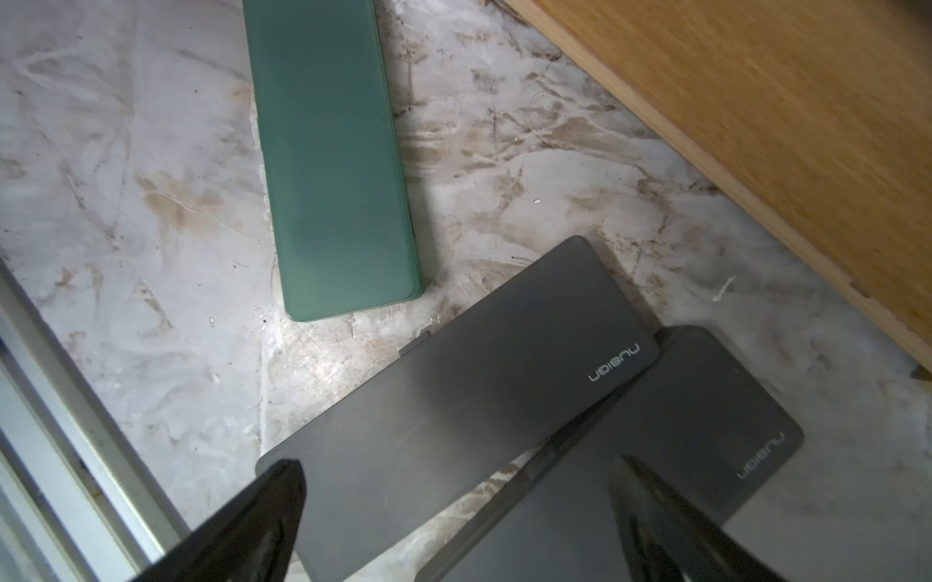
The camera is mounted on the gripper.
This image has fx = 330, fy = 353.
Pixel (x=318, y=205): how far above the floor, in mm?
21 mm.

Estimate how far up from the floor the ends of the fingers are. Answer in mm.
87 mm.

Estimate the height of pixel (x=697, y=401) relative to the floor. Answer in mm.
27 mm.

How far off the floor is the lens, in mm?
186 mm.

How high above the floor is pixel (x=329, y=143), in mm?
21 mm.

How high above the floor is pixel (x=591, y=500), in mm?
27 mm.

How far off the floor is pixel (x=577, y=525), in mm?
27 mm.

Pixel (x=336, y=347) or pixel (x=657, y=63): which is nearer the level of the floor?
Pixel (x=336, y=347).

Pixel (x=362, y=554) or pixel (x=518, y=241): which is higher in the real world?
Pixel (x=362, y=554).

